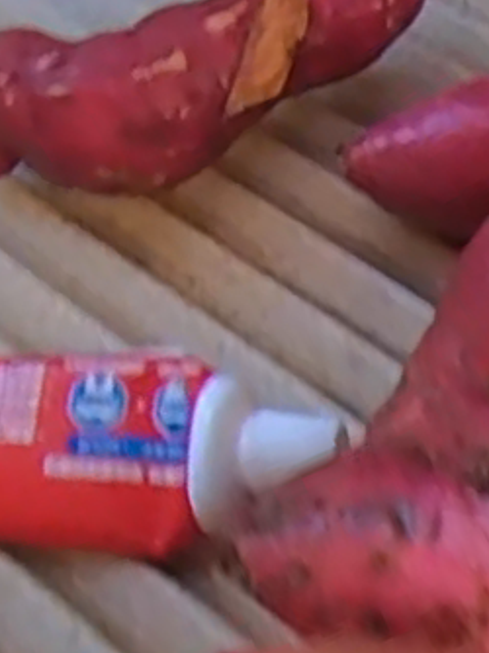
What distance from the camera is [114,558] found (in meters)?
0.241

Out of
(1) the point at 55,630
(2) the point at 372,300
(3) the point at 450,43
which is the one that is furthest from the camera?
(3) the point at 450,43

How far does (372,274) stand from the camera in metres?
0.271

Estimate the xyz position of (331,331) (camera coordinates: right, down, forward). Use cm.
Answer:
(2.0, 0.1, 26.4)

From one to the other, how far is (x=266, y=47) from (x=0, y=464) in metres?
0.109

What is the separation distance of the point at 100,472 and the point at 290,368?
49 millimetres

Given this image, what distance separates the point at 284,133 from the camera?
29.1 centimetres

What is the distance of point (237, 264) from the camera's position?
0.274m

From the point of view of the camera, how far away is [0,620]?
0.786 feet

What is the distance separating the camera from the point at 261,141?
11.37 inches

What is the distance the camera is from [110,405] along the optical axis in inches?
9.53

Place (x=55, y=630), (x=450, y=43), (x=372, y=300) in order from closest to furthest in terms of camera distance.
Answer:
(x=55, y=630) → (x=372, y=300) → (x=450, y=43)

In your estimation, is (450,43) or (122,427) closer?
(122,427)

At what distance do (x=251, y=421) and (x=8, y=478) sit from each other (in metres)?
0.050

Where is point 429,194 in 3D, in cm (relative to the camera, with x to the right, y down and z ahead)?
(4.0, -2.9, 24.9)

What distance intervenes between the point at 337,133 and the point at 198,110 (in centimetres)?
5.2

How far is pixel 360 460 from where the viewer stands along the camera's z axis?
177mm

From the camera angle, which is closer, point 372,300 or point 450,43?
point 372,300

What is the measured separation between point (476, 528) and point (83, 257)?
5.63 inches

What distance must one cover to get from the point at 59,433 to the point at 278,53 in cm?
9.9

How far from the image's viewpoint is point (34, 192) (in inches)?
11.27

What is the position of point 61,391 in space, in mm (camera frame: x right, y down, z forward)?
(-37, 13, 244)
